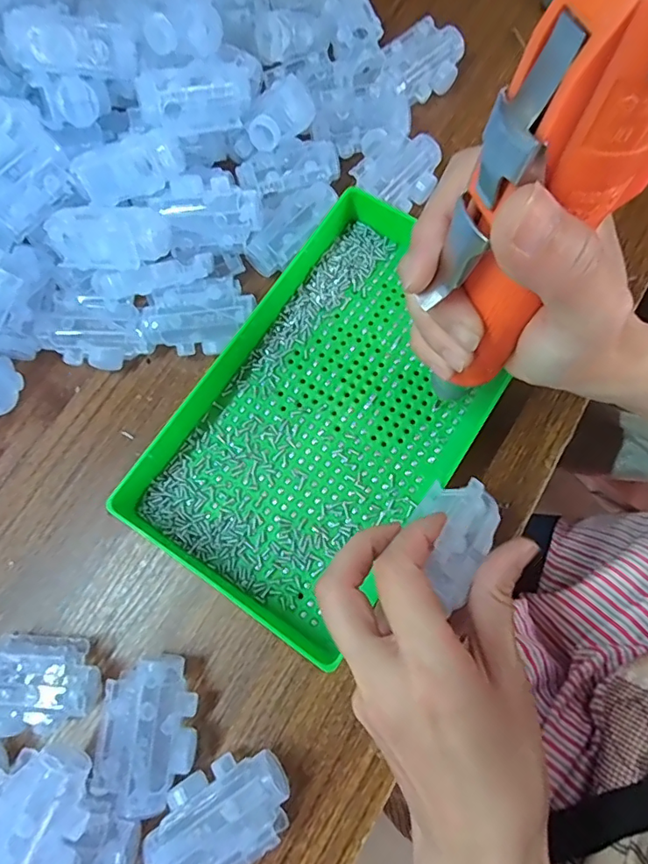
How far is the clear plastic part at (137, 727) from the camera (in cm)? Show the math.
Endpoints: (164, 654), (139, 821)
Physical size ≈ 8.7 cm
Apparent size = √((164 − 139)² + (821 − 654)²) = 169 px
Focal length ≈ 500 px
Depth = focal length × physical size / apparent size = 500 × 8.7 / 169 = 25.7 cm
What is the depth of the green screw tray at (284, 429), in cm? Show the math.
Endpoints: (414, 219), (166, 553)
Physical size ≈ 24.8 cm
Apparent size = √((414 − 166)² + (553 − 219)²) = 416 px
Depth = focal length × physical size / apparent size = 500 × 24.8 / 416 = 29.8 cm
